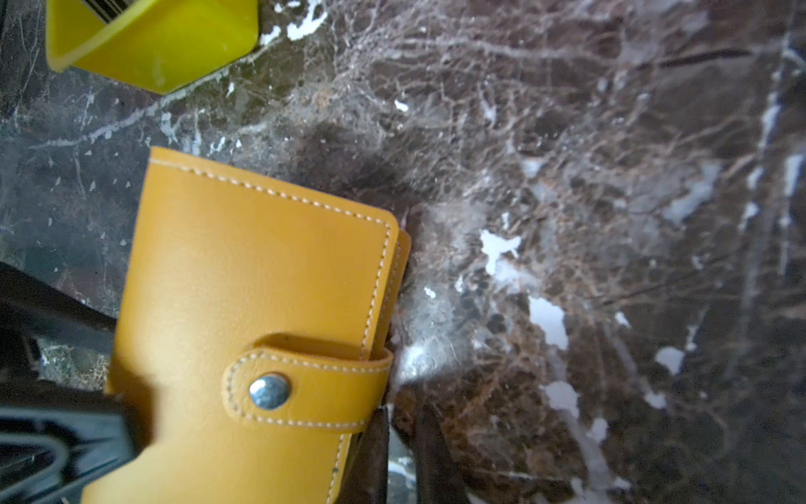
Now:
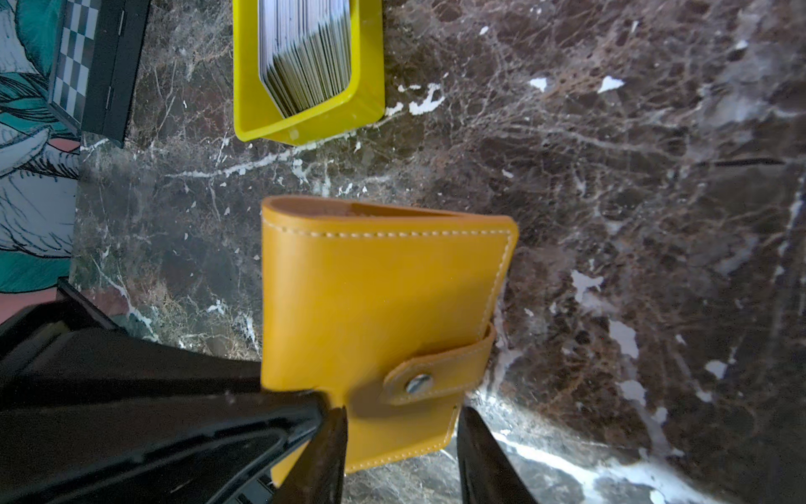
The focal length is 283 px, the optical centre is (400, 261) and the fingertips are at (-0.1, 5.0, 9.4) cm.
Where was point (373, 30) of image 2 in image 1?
out of view
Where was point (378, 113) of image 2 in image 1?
[247, 39]
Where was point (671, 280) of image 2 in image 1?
[607, 235]
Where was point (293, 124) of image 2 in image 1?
[119, 30]
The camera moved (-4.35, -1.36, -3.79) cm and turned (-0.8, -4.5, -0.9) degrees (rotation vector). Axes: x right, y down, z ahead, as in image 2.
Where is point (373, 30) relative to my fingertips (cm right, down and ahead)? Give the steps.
Same point in image 1: out of view, so can't triangulate
Depth by eye ≈ 15.2 cm
Right of the camera ≈ -1.5 cm
Down from the camera ≈ -11.6 cm
Offset = (right, down, depth) - fingertips = (-1.5, -11.6, 15.2) - (-0.1, 5.0, 9.4) = (-1.4, -16.6, 5.8) cm
Between the fingers? no
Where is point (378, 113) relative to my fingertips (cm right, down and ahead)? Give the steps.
Same point in image 1: (247, 39)
Lens distortion: small
Corrected for the turn = (247, 39) rotated by (0.8, 4.5, 0.9) degrees = (277, 39)
Disparity in x = 277 - 378 = -101 px
Pixels from centre = 277 - 400 = -123 px
Depth = (focal length · move right - pixels from centre · move ahead) / disparity = (283 · (-4.35) - (-123) · (-3.79)) / (-101) = (-1231.05 - 466.17) / (-101) = -1697.22 / (-101) = 16.8 cm
Right of the camera ≈ -1.3 cm
Down from the camera ≈ -8.2 cm
Offset = (right, down, depth) - fingertips = (-1.3, -8.2, 16.8) - (-0.1, 5.0, 9.4) = (-1.2, -13.2, 7.4) cm
Between the fingers? no
